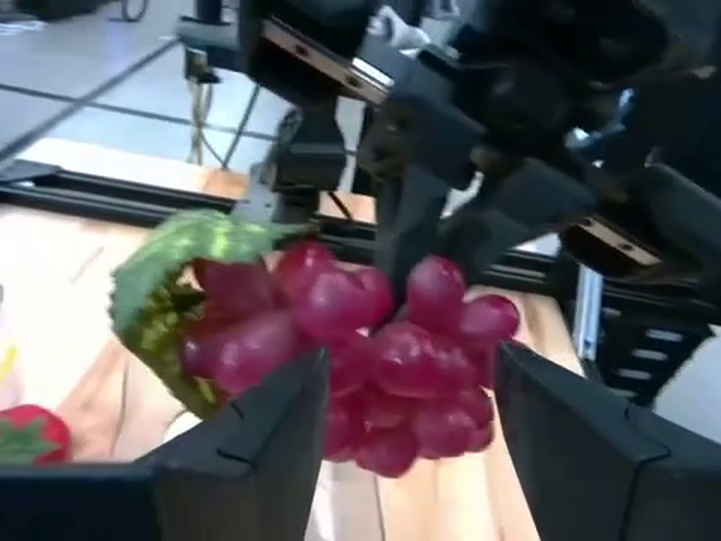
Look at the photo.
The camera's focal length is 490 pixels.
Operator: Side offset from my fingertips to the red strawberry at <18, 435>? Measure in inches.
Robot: 9.7 to the left
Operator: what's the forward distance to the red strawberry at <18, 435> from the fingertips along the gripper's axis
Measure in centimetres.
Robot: 16.8
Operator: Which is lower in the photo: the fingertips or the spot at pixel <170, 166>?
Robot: the fingertips
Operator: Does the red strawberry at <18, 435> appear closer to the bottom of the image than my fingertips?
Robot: yes
